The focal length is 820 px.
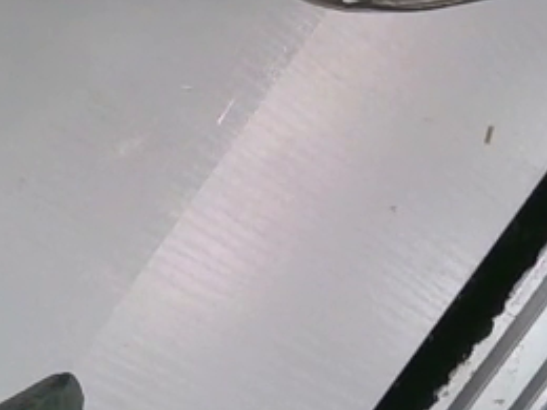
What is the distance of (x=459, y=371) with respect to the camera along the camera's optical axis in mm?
323

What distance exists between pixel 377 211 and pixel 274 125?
0.05 m

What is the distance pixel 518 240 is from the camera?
0.32 m

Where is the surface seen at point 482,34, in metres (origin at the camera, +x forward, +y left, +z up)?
(0.282, -0.072, 0.058)

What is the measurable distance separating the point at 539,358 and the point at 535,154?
0.301ft

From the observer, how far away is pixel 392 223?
0.29m

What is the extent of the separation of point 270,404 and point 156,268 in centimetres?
7.1

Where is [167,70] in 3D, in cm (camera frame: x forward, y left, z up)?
(24.7, 3.0, 3.9)

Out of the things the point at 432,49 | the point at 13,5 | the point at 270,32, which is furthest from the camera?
the point at 432,49

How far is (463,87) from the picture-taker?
285mm

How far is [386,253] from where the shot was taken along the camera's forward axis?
0.29 metres

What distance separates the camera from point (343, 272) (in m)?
0.29

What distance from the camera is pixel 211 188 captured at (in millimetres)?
262

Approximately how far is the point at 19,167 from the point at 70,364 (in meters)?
0.07

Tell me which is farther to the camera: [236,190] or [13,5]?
[236,190]

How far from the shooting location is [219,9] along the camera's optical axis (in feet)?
0.81

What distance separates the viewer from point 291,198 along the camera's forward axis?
0.899 ft

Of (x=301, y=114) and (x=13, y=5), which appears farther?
(x=301, y=114)

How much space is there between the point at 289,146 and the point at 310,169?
11 mm

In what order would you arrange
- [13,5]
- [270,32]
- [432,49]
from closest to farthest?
[13,5] → [270,32] → [432,49]

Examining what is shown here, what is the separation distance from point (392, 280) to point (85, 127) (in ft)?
0.40

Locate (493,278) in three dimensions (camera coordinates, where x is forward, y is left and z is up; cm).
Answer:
(31.7, -8.7, -2.9)
